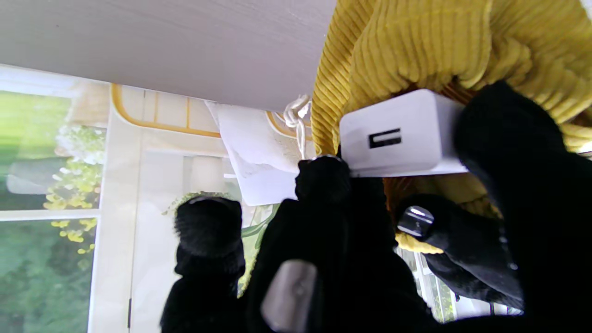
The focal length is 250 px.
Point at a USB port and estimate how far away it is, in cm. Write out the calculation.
Location: (387, 138)
Endpoints: (368, 141), (401, 135)
Apparent span = √((401 - 368)² + (141 - 135)²) = 34 px
Real span ≈ 1.1 cm
Distance = focal length × real span / apparent span = 250 × 1.1 / 34 = 8.1 cm
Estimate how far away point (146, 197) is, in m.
0.411
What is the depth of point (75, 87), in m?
0.387
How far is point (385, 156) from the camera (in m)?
0.086
